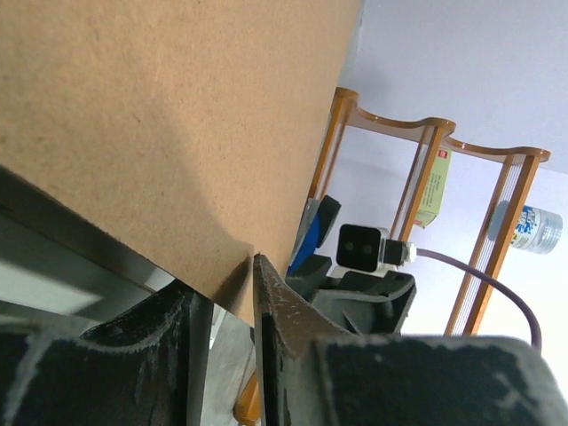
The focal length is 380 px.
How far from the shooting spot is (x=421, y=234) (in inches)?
33.57

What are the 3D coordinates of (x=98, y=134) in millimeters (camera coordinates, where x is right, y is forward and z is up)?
(-31, 62, 13)

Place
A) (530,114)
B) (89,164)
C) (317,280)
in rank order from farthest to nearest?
(530,114) > (317,280) > (89,164)

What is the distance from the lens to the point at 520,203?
1.837 feet

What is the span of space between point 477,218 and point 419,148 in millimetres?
358

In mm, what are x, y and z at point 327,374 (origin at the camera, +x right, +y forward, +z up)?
(4, 35, -15)

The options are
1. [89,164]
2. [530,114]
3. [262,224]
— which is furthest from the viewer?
[530,114]

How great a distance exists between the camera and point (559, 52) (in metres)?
0.609

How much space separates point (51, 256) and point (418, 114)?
848 mm

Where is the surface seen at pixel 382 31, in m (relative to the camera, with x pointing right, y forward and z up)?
(0.165, 0.665, 0.308)

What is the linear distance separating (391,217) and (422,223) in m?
0.280

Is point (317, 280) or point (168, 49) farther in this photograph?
point (317, 280)

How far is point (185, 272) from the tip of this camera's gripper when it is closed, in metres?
0.045

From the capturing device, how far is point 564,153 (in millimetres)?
809

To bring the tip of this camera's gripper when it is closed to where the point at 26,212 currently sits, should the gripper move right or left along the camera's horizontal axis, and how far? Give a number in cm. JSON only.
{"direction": "left", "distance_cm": 3.9}

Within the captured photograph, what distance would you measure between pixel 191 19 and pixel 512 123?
0.840 meters

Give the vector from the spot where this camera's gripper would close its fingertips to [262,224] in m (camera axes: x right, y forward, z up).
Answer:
(0.010, 0.021, 0.014)

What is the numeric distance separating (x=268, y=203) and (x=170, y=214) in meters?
0.084

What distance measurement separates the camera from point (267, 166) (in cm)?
16.1

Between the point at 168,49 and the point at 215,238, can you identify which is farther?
the point at 215,238

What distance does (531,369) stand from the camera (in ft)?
0.110

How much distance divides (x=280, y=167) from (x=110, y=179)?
119 mm

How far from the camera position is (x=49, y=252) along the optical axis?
0.099 m

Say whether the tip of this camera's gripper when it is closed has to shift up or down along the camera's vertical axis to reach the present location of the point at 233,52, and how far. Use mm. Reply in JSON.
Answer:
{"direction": "up", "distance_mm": 65}

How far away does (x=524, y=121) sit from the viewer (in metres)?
0.761

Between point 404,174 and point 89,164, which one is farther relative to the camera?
point 404,174

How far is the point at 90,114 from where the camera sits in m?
0.059
